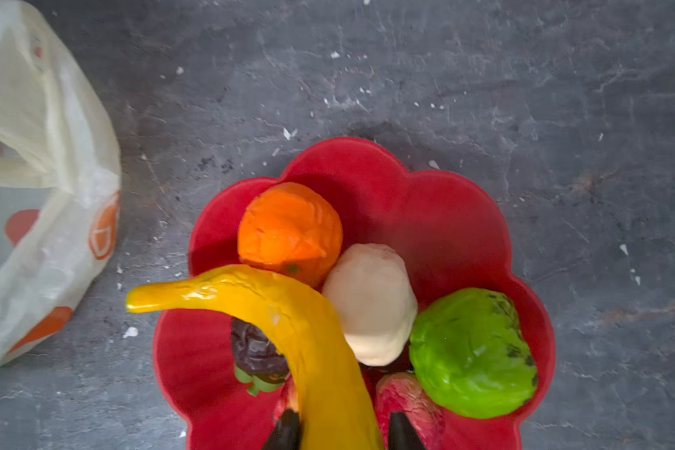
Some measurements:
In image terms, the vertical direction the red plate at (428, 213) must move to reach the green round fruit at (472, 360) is down.
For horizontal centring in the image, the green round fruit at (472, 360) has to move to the left.
